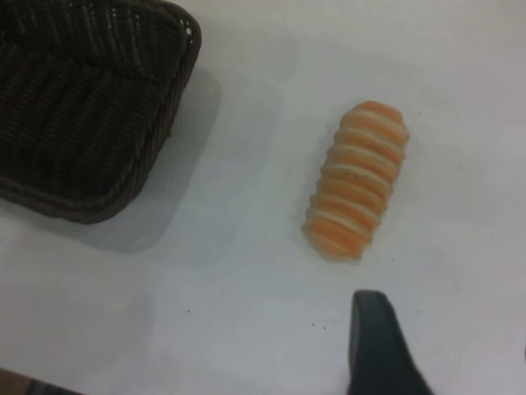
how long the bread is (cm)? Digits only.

14.6

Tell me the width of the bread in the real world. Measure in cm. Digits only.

6.3

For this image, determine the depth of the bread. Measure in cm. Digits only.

41.0

